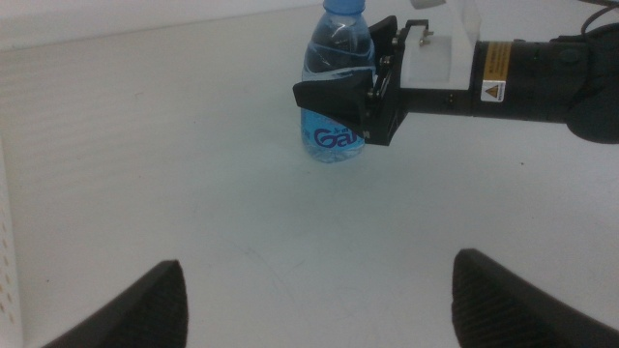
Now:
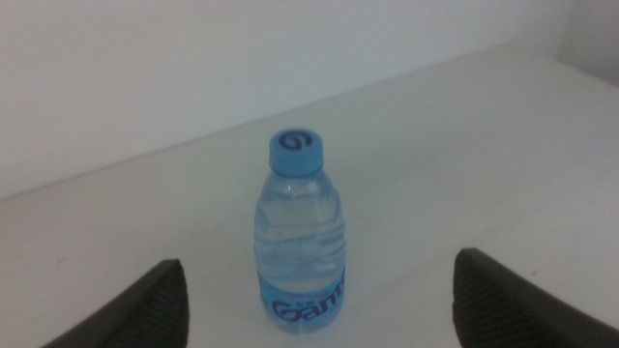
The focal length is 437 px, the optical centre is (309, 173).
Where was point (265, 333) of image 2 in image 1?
[301, 158]
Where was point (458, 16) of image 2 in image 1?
out of view
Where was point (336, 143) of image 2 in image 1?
hidden
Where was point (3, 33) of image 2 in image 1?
out of view
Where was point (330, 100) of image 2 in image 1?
out of view
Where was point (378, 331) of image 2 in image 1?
[392, 165]
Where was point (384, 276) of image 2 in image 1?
[401, 128]
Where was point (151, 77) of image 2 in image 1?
out of view
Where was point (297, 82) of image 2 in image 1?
out of view
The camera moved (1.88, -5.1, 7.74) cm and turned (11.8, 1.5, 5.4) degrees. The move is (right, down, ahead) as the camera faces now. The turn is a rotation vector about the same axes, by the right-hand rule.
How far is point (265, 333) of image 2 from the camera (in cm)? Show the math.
Same point in image 1: (301, 158)
Lens distortion: small
With the camera's turn undone = (301, 158) rotated by (-11.8, -1.5, -5.4) degrees = (292, 250)
Shift in y = 250 - 333 = -83 px
Pixels from centre = 250 - 173 = 77 px
Depth = (focal length · move down - pixels from centre · move ahead) / shift = (437 · (-5.1) - 77 · 7.74) / (-83) = (-2228.7 - 595.98) / (-83) = -2824.68 / (-83) = 34.0 cm
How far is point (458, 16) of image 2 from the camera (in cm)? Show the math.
Same point in image 1: out of view, so can't triangulate
Estimated depth ≈ 62.9 cm
